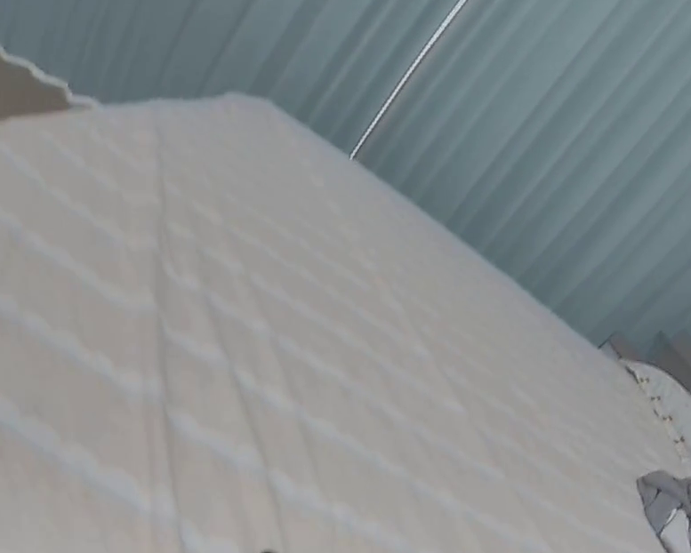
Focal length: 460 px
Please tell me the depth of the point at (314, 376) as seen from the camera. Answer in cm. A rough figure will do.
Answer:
around 44 centimetres
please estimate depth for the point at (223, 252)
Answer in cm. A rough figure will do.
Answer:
around 52 centimetres
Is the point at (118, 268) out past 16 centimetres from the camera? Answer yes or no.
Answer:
yes
